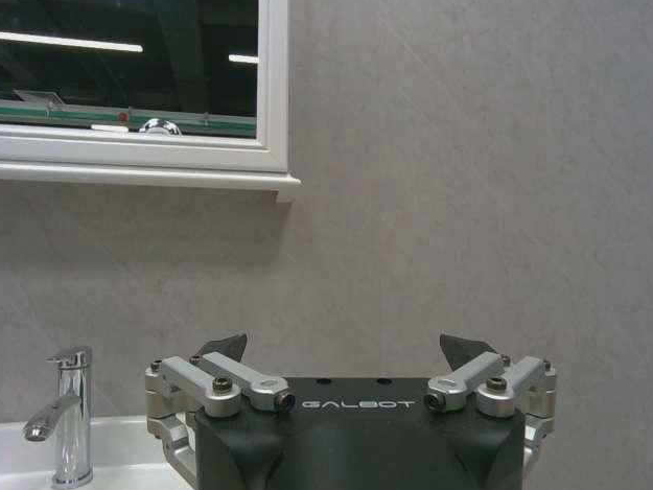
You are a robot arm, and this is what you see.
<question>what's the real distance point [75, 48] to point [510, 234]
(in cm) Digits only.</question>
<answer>81.7</answer>
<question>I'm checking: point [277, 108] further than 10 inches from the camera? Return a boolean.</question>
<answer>true</answer>
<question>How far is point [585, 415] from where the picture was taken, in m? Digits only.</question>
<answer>0.801</answer>
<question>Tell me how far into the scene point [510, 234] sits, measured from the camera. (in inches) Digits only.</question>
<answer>31.8</answer>
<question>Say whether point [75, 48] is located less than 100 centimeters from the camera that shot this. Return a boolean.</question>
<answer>true</answer>
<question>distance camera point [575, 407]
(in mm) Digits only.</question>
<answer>799</answer>
